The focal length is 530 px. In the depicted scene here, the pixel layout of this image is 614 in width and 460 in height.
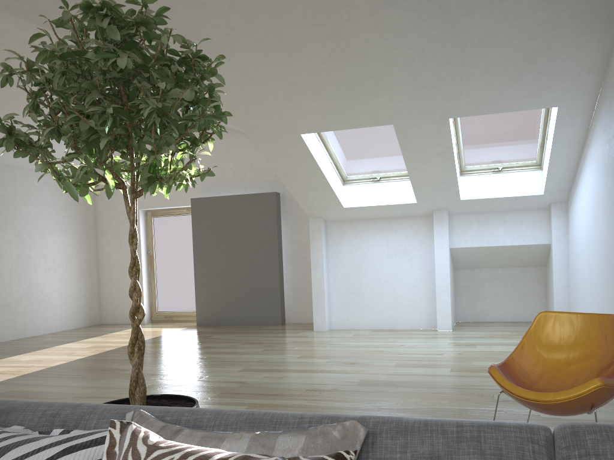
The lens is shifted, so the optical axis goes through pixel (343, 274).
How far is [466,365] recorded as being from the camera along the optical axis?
16.8ft

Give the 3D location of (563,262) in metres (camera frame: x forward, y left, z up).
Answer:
(7.08, -2.93, 0.15)

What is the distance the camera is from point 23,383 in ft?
16.8

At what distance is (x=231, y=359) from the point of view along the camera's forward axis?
19.5 feet

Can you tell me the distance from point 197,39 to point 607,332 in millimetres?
4019

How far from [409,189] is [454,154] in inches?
50.8

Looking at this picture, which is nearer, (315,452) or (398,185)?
(315,452)

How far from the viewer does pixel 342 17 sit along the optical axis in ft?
14.2

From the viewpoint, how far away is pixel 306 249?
9.11m

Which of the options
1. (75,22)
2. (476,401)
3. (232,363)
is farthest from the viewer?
(232,363)

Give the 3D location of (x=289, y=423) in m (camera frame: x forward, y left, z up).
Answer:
(1.32, 0.13, -0.37)

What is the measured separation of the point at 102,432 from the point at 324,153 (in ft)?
19.0

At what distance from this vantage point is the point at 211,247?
30.3ft

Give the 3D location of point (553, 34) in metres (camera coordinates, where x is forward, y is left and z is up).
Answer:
(4.36, -1.72, 1.97)

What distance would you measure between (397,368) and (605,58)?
3313mm

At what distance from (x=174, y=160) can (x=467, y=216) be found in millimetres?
6072

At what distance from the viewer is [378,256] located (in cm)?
792

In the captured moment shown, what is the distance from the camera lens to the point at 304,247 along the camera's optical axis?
9120 mm

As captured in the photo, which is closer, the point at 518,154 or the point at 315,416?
the point at 315,416

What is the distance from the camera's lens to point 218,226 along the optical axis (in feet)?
30.2

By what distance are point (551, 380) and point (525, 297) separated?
549cm

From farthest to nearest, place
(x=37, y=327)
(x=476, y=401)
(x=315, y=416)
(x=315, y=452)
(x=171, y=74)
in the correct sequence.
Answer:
(x=37, y=327), (x=476, y=401), (x=171, y=74), (x=315, y=416), (x=315, y=452)

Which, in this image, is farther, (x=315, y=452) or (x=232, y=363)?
(x=232, y=363)
